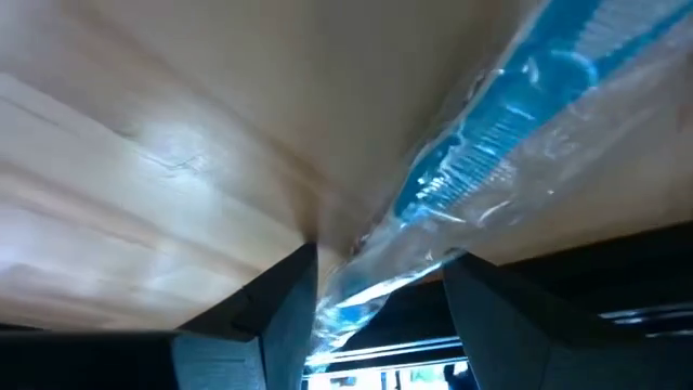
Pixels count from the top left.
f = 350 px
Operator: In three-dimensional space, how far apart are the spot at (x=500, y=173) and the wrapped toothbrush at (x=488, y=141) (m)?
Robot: 0.01
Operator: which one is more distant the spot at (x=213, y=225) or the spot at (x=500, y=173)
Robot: spot at (x=213, y=225)
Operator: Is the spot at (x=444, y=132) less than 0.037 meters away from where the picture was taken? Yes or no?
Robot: no
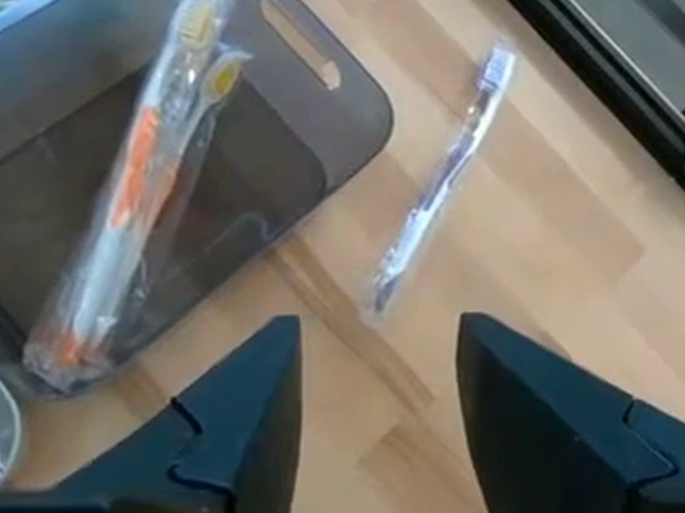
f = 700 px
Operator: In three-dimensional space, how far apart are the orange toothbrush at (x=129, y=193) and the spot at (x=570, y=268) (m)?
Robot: 0.25
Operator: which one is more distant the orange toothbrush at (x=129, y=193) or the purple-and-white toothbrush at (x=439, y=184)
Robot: purple-and-white toothbrush
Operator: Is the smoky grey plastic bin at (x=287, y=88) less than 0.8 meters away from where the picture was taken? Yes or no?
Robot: yes
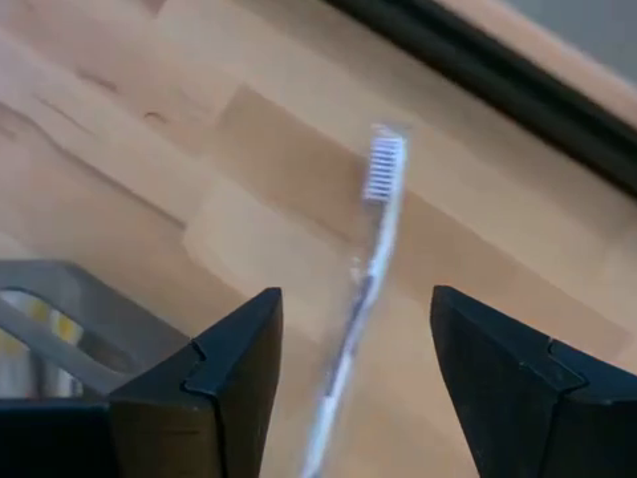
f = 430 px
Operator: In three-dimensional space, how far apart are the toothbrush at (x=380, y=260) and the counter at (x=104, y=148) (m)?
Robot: 0.15
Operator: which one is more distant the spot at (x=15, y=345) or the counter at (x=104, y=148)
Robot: counter at (x=104, y=148)
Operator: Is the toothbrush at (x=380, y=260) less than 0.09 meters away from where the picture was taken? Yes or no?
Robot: no
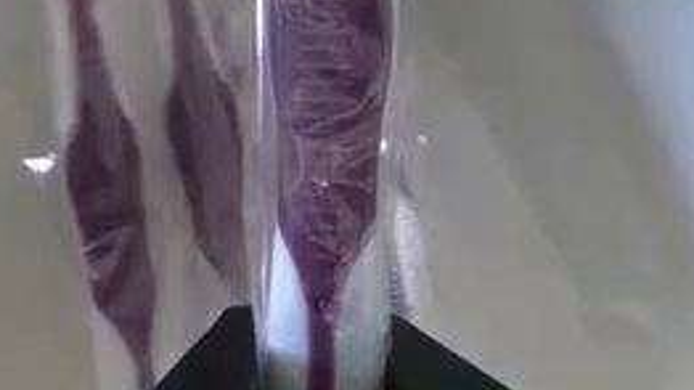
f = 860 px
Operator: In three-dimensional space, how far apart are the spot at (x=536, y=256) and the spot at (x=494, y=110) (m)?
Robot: 0.03
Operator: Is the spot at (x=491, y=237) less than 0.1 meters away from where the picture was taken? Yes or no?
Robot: no
